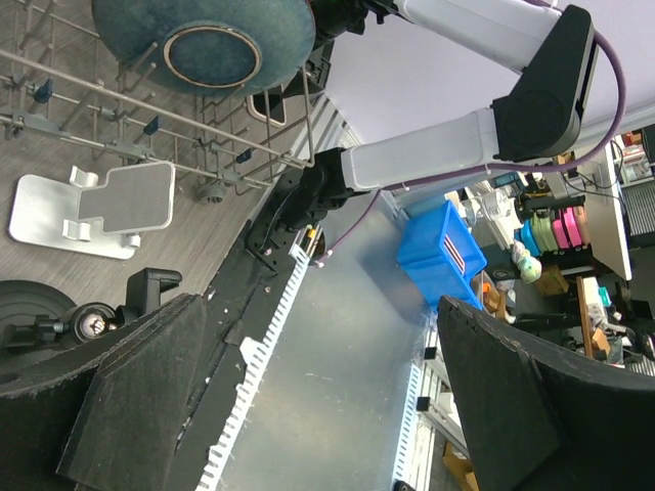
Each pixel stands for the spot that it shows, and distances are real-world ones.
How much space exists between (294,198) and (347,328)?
0.252m

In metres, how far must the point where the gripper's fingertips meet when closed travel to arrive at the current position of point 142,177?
0.277

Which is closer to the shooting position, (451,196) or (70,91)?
(70,91)

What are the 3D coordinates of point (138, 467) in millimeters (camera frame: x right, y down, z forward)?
(-46, 53, 96)

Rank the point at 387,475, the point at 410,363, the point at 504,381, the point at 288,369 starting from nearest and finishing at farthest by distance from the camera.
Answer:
the point at 504,381, the point at 288,369, the point at 387,475, the point at 410,363

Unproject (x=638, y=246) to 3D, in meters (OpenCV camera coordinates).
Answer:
(3.179, -0.017, 4.079)

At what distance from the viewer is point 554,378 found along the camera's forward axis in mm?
74

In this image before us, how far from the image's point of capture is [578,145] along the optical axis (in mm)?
727

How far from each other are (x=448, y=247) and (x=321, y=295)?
39.8cm

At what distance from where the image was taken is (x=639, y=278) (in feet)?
12.700

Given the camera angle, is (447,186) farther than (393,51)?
Yes

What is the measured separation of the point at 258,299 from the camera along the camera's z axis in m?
0.552

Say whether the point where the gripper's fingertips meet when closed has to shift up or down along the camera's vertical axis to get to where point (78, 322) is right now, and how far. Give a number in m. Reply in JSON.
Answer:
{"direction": "down", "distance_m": 0.024}

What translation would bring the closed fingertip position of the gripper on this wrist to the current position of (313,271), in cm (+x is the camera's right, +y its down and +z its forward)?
(-2.1, 2.1, 50.7)

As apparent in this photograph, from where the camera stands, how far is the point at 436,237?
82.8 cm

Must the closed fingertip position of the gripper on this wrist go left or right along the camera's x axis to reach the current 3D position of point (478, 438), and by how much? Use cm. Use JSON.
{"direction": "right", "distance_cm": 4.5}

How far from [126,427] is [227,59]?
391 mm

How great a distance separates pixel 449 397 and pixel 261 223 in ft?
1.869

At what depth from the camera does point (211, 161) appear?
543 mm

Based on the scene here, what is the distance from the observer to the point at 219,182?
0.492m

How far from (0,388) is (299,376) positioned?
54.1cm

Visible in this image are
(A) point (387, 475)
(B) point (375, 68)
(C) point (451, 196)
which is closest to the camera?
(A) point (387, 475)

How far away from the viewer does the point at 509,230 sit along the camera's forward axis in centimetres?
145.6

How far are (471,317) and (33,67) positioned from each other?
0.991 ft

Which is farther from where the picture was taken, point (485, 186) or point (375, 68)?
point (485, 186)

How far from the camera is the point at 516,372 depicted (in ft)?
0.290

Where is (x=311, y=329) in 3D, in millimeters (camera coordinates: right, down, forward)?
(-26, 127, 619)
